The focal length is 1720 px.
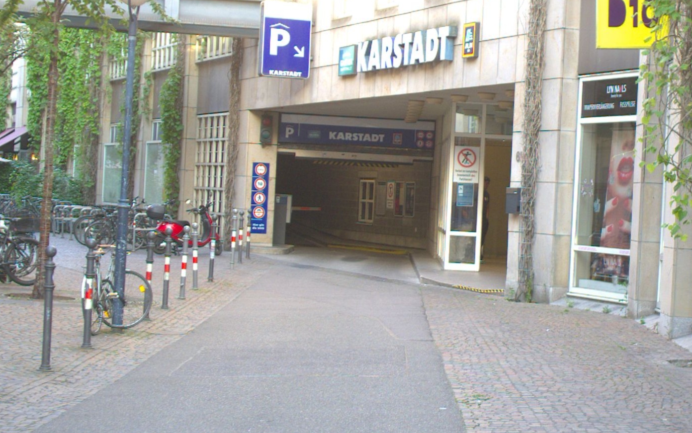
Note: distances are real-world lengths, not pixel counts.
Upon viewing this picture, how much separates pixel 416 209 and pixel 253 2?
30.4ft

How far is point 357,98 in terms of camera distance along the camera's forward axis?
33409 mm

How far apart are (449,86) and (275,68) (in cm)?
652

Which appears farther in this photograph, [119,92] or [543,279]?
[119,92]

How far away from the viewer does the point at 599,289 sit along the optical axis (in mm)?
24314

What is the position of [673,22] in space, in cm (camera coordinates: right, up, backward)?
(365, 214, -1914)

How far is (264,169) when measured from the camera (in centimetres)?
3929

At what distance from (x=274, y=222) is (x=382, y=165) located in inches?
118

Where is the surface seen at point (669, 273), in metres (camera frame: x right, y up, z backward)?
(4.10, -0.71, -21.80)

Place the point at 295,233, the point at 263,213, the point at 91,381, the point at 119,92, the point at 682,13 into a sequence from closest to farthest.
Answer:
the point at 91,381, the point at 682,13, the point at 263,213, the point at 295,233, the point at 119,92

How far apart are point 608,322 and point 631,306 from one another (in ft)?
6.45

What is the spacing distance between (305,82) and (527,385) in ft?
75.4

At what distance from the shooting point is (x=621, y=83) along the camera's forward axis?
23981 millimetres

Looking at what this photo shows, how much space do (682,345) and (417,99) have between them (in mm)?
14419

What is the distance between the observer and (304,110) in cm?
3829

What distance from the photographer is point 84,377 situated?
48.0 feet

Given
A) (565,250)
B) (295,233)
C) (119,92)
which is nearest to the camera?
(565,250)

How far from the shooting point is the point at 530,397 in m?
13.2

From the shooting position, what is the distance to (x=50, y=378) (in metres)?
14.3

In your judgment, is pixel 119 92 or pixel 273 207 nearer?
pixel 273 207

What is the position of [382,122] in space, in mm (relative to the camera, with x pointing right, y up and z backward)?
(840, 2138, -39378)

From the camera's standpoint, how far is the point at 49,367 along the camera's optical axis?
49.9 ft

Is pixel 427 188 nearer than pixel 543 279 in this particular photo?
No
